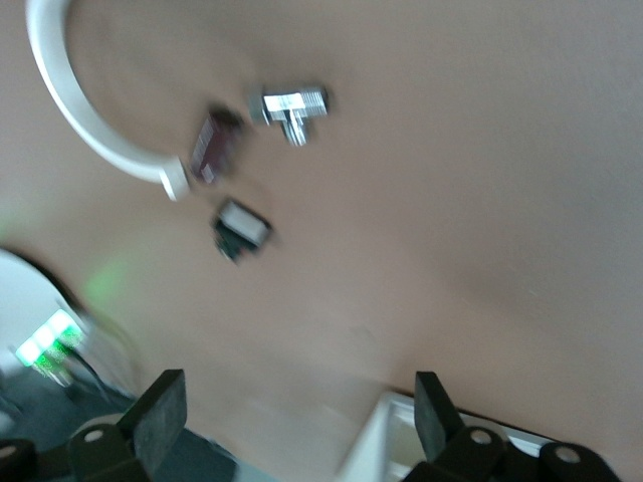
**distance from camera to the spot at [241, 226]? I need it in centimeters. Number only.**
36.1

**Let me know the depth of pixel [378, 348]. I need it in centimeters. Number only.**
45.7

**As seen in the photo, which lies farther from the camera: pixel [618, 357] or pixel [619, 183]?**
pixel [618, 357]

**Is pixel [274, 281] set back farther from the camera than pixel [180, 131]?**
Yes.

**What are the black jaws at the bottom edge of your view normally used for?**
They are used for gripping and picking up objects.

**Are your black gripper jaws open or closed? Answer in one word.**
Open

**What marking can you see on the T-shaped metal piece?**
It has a plain white label-like patch on its side.

